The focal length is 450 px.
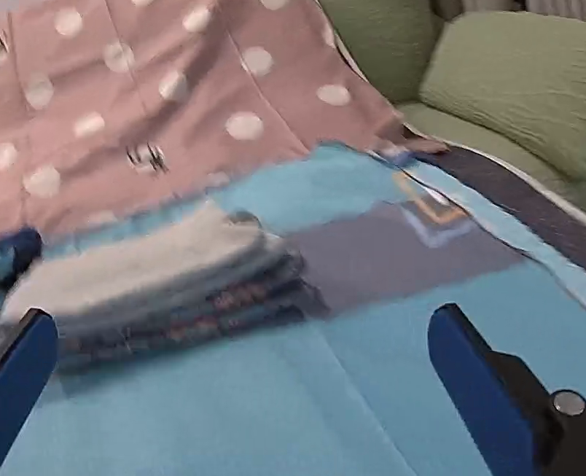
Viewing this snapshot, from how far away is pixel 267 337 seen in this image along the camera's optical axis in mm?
326

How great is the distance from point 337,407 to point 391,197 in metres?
0.33

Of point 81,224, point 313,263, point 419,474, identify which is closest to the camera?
point 419,474

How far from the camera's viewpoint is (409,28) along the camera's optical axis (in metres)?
1.08

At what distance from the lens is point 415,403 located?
0.27m

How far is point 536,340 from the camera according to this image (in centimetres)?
31.6

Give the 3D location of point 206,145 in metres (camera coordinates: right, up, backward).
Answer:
(-0.161, 0.173, -0.817)

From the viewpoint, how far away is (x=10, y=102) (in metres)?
0.84

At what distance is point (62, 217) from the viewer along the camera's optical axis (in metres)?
0.67

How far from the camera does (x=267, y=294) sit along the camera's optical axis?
0.35 metres

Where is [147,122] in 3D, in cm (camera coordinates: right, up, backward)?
(-28.7, 22.7, -83.5)

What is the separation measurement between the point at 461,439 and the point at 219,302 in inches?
7.81

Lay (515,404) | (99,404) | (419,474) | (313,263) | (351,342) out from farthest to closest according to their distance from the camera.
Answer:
(313,263), (351,342), (99,404), (419,474), (515,404)

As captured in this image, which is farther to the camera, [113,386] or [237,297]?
[237,297]

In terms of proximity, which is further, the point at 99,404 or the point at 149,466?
the point at 99,404

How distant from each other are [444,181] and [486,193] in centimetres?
6.1

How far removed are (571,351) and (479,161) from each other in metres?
0.42

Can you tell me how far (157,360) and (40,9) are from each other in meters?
1.02

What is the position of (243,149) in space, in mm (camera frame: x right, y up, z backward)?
(-89, 159, -799)

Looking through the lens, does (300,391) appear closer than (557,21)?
Yes

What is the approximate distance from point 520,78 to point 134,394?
83.2 cm

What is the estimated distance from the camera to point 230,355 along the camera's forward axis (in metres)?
0.31

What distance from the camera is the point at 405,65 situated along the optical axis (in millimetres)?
1086
